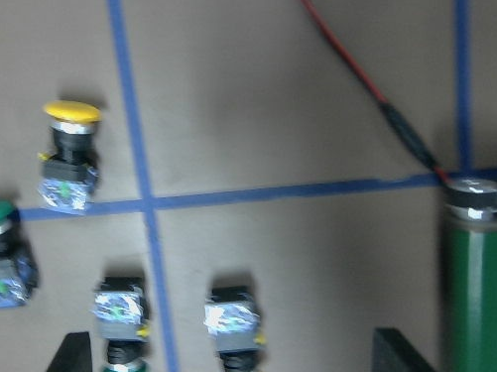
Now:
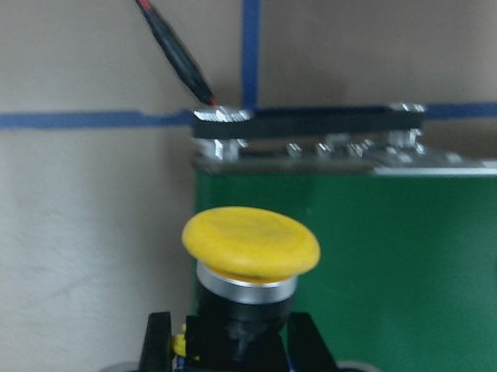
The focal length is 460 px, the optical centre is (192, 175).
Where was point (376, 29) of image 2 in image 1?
out of view
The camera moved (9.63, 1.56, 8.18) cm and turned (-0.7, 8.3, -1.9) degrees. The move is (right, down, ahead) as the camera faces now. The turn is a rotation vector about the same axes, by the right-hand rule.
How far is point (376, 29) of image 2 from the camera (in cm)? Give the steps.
Match in image 1: out of view, so can't triangulate
Depth ≈ 27.2 cm
